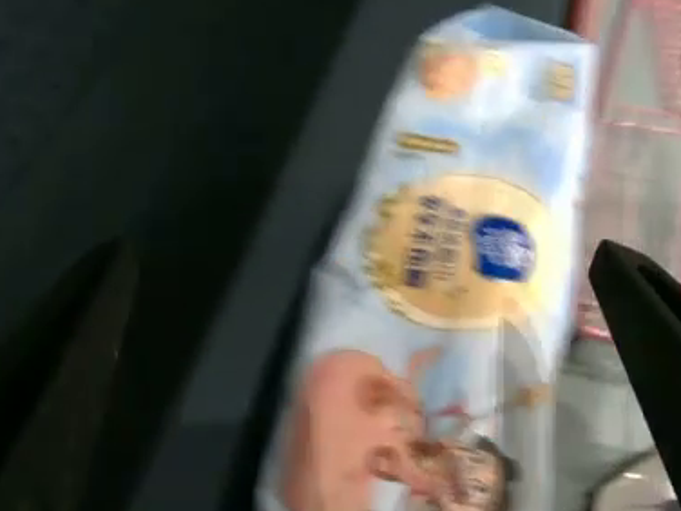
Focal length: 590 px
The camera sees the pack near (450, 312) at a depth of 16.1 cm.
Looking at pixel (174, 477) and pixel (138, 153), the one further back is pixel (138, 153).
In this photo, of pixel (182, 238) and pixel (325, 15), the one closer to the camera is pixel (182, 238).
Going straight from pixel (182, 238) to the pack near (450, 312) covers 20.7 cm.
From the look of it, pixel (562, 211) is 17.8 cm from the camera.
Comparing how far pixel (355, 149) and pixel (276, 33) are from the camera, the nearer is pixel (355, 149).
Pixel (325, 15) and pixel (138, 153) are 16.0 cm apart.
The real-world distance between pixel (355, 149) and pixel (276, 33) is approximately 11.9 cm.
